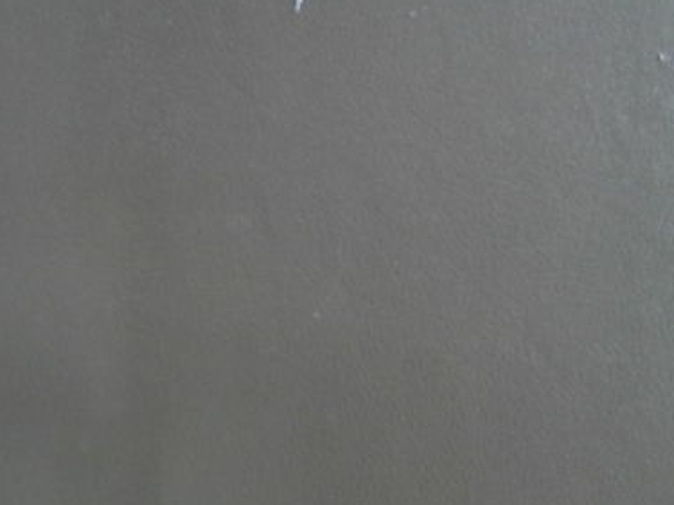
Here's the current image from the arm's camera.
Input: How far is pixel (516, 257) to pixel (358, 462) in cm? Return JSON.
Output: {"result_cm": 5.0}
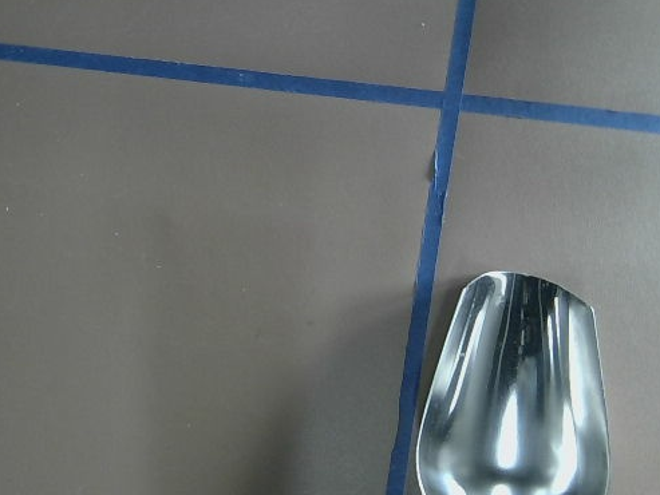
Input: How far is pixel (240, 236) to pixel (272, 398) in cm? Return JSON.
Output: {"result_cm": 9.8}
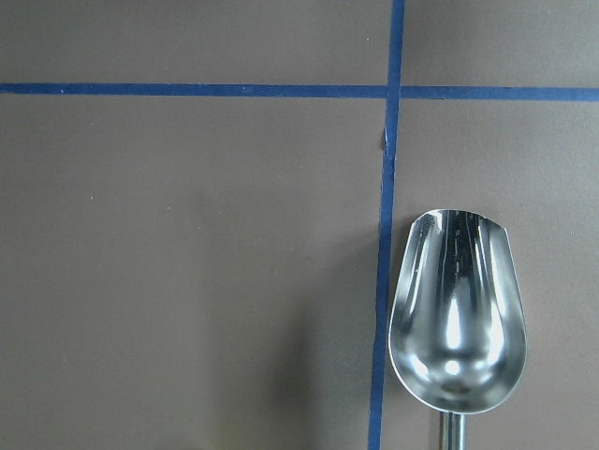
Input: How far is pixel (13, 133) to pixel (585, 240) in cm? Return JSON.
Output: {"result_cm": 49.2}
